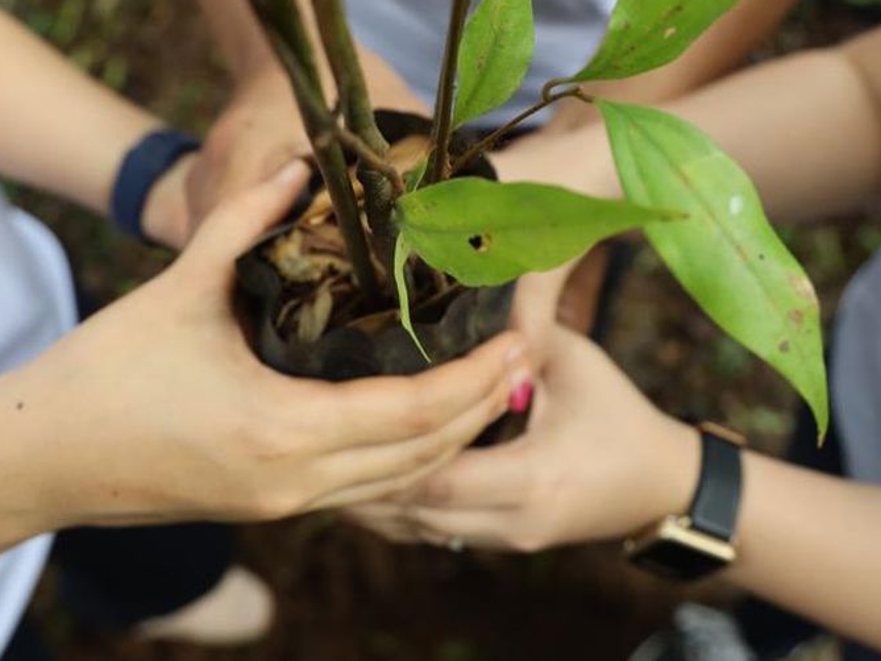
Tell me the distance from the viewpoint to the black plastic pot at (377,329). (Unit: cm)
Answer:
about 40.8 cm
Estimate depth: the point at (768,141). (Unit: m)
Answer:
about 0.569 m
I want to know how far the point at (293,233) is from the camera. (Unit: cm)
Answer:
about 42.2 cm
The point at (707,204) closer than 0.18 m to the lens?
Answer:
nope
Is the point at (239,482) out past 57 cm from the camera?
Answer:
nope
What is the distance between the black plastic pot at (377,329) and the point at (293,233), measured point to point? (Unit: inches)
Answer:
about 1.7 in
